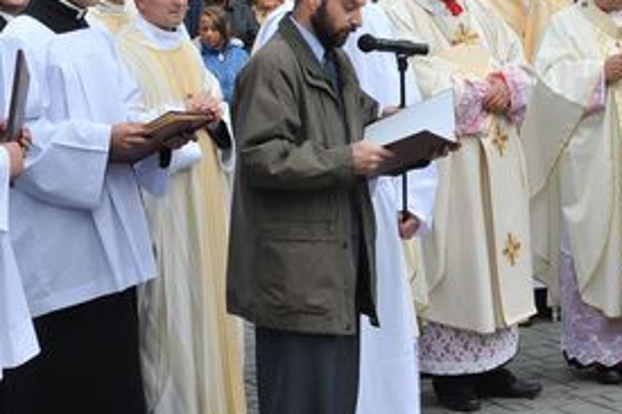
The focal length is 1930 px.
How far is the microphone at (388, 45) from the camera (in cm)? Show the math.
Edges: (356, 42), (429, 51)
True span across the view ~ 22.5 cm
Span in the image = sqrt((429 - 356)**2 + (51 - 42)**2) = 74 px
Distance = focal length * true span / span in the image = 1930 * 22.5 / 74 = 586.8 cm
